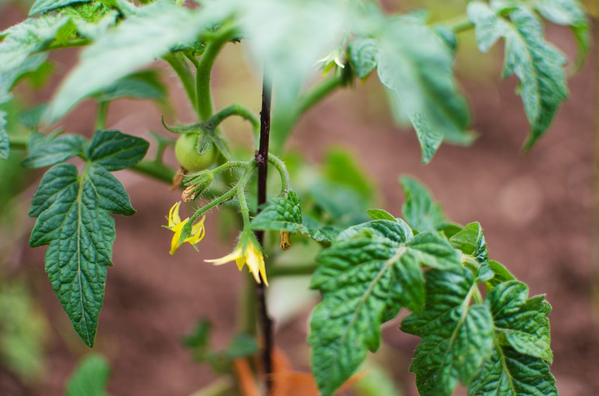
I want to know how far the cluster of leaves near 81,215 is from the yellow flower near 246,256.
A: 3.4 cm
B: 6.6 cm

B

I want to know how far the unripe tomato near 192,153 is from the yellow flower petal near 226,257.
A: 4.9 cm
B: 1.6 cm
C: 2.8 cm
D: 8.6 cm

A

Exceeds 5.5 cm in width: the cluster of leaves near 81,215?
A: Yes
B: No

B

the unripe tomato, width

1.5 cm.

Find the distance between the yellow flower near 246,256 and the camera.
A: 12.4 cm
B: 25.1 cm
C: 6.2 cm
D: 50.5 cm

B

